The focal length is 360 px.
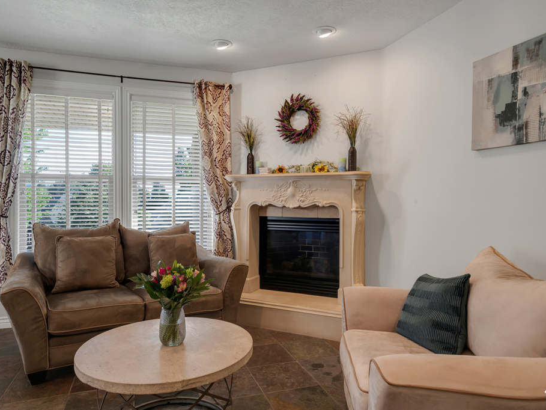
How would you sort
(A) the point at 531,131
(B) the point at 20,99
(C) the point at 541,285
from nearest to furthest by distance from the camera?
(C) the point at 541,285 < (A) the point at 531,131 < (B) the point at 20,99

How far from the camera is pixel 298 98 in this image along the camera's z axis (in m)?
3.89

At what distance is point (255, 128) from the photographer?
415 centimetres

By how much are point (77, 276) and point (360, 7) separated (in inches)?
120

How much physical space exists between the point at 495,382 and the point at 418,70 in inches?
105

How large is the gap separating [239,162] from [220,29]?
5.03ft

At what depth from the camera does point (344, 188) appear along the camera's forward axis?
3519 millimetres

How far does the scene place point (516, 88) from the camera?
90.4 inches

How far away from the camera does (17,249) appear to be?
3.56 metres

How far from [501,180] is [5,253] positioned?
13.9 feet

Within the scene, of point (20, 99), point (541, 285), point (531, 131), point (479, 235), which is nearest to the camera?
point (541, 285)

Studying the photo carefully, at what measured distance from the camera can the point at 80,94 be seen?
3737mm

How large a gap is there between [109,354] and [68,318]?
2.95ft

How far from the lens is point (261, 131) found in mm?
4123

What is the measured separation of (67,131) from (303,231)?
269 centimetres

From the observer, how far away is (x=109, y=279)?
2.99 m

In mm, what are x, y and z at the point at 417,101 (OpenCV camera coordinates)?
(1247, -898, 3161)

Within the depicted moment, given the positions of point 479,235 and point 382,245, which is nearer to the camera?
point 479,235

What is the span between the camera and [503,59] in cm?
239

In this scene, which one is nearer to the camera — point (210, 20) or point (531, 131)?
point (531, 131)

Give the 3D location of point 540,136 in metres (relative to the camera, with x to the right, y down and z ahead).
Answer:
(1.57, -0.40, 2.15)

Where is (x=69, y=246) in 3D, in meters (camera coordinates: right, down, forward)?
(-1.66, 0.34, 2.90)

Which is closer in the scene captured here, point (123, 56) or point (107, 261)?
point (107, 261)
